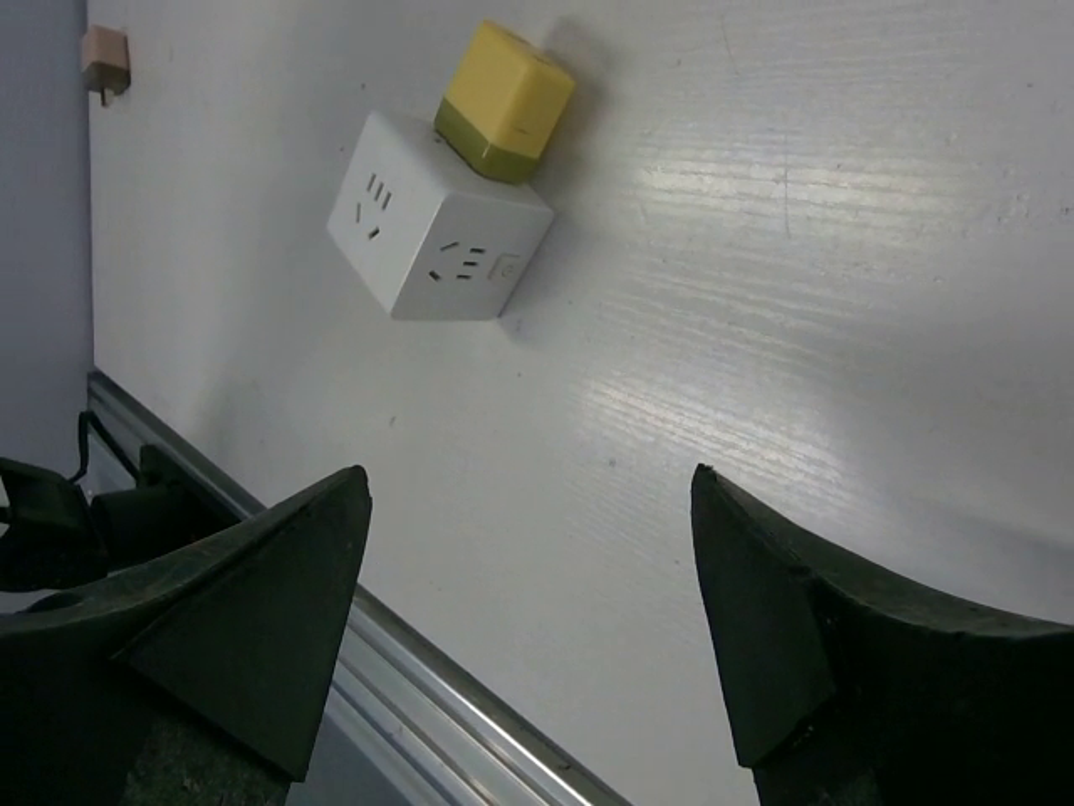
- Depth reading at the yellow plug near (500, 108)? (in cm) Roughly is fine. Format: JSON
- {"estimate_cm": 24}
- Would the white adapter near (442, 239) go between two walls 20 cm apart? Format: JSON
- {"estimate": true}
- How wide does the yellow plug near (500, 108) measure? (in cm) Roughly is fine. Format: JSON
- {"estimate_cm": 4}
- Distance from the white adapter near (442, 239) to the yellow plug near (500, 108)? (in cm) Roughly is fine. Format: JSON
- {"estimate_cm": 5}
